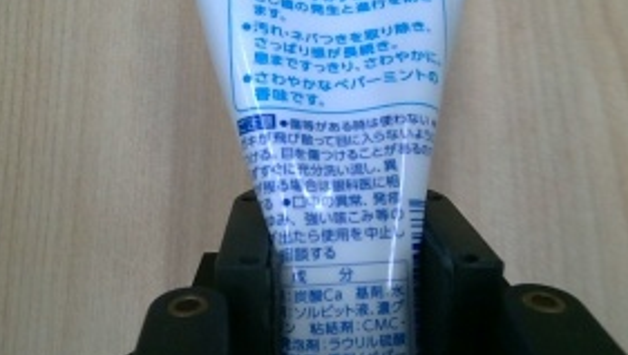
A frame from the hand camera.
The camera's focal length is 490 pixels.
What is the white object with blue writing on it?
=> It looks like a tube of toothpaste with Japanese text.
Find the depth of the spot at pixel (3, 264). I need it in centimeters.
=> 12.4cm
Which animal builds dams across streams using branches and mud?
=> The beaver
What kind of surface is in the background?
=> It is a light tan surface with a wood grain.
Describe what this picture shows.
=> A white tube with blue Japanese printing is held between the black jaws of a gripper, above a light wood-grain surface.
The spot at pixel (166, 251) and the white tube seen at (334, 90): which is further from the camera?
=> the spot at pixel (166, 251)
